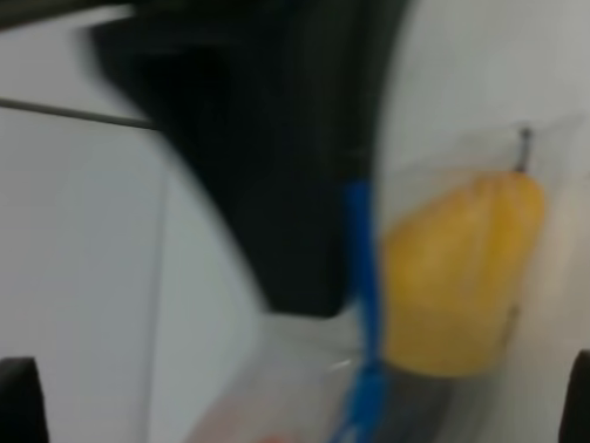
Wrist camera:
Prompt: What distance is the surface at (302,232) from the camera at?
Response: Around 12.9cm.

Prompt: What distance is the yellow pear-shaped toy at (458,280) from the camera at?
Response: Around 22.5cm.

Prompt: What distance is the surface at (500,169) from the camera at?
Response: Around 26.0cm.

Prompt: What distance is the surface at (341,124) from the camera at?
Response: Around 12.1cm.

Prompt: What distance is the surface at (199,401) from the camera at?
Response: Around 47.3cm.

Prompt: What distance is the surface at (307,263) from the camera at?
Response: Around 13.2cm.

